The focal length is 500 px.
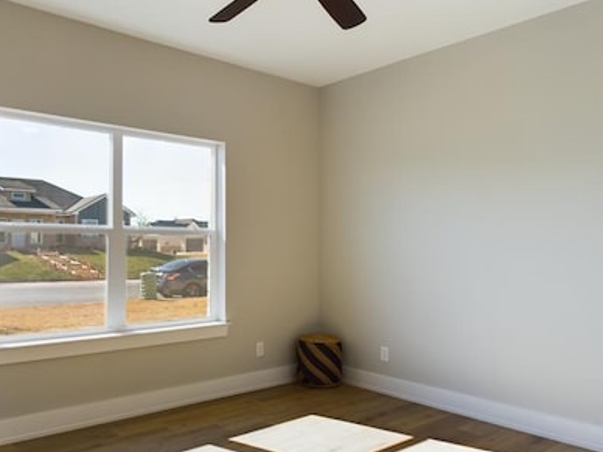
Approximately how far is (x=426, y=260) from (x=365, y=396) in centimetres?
122

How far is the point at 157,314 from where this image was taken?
370cm

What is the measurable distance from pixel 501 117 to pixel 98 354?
326 centimetres

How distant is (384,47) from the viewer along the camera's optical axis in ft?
13.2

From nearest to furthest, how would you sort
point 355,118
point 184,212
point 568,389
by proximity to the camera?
point 568,389, point 184,212, point 355,118

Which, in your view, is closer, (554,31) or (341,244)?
(554,31)

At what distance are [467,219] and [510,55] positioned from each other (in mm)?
1143

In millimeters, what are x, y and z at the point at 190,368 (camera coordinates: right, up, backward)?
(-878, -1129, -3772)

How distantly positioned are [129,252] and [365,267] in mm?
2047

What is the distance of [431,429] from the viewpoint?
3393 millimetres

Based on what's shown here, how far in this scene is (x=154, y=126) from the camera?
3673 mm

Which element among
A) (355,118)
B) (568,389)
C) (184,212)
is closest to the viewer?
(568,389)

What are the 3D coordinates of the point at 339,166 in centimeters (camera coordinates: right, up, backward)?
(33, 53, -474)

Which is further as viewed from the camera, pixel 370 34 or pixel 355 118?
pixel 355 118

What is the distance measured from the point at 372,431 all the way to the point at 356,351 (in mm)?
1198

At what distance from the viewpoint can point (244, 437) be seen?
10.1 feet

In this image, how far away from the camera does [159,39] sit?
12.1 feet

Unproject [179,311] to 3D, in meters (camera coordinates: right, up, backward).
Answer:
(-0.98, -0.68, -3.85)

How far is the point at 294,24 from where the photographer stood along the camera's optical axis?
3.52 m

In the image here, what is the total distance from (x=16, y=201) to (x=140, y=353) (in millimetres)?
1347

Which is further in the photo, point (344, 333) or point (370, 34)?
point (344, 333)

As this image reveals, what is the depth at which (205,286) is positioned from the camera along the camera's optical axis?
406 cm

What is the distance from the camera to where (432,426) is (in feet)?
11.3
